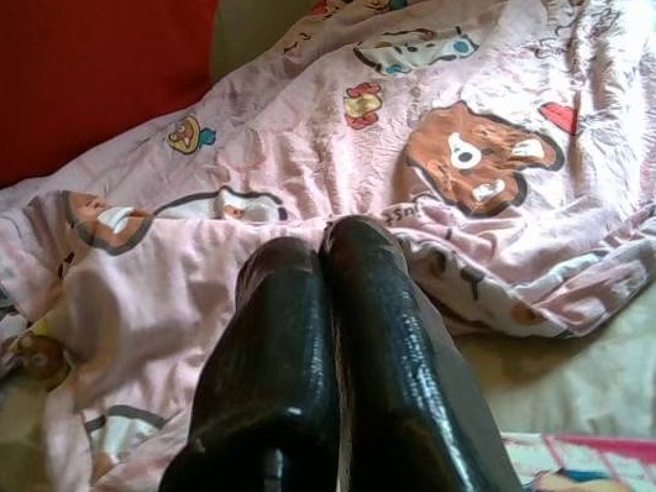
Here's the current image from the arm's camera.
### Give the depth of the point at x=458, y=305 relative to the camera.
427 mm, roughly.

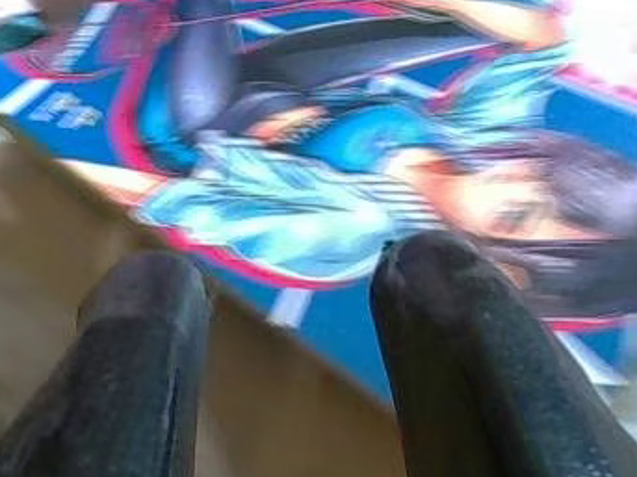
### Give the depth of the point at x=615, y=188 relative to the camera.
161 mm, roughly.

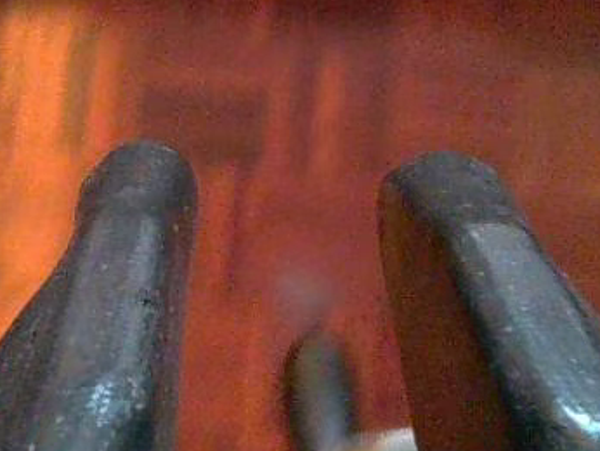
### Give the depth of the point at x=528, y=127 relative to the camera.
751 mm, roughly.

